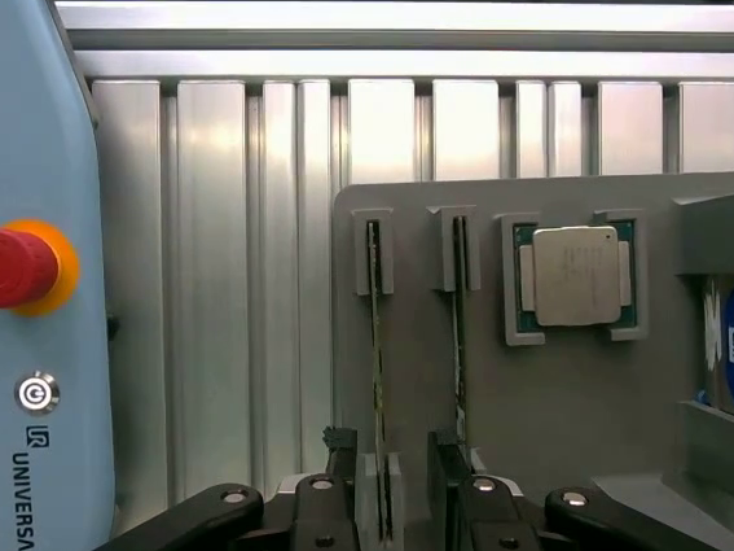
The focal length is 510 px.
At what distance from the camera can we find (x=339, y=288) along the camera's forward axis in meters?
0.237

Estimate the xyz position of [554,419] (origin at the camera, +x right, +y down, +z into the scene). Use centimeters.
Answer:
(8.7, 6.7, 23.4)

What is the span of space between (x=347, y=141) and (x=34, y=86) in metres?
0.129

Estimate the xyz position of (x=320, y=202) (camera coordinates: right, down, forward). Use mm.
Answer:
(-22, -34, 241)

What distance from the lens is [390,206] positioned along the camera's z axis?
23.5cm

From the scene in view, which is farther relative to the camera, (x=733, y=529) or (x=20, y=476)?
(x=733, y=529)

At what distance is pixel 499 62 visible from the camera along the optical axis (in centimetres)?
24.2

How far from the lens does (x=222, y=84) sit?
24.0cm

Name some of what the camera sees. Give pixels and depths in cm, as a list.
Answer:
- grey holder [566,422]: 23.5 cm
- teach pendant [25,357]: 20.2 cm
- square silver processor [578,275]: 22.1 cm

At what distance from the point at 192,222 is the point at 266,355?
72 millimetres

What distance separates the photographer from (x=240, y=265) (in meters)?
0.240

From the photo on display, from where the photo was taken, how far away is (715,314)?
0.223 metres

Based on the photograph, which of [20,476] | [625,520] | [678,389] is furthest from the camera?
[678,389]

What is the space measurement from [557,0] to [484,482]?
4.080ft

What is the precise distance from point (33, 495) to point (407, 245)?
187 millimetres

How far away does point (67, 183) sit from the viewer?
19.9 centimetres

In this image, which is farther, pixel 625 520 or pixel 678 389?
pixel 678 389

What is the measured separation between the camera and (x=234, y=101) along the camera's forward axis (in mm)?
240
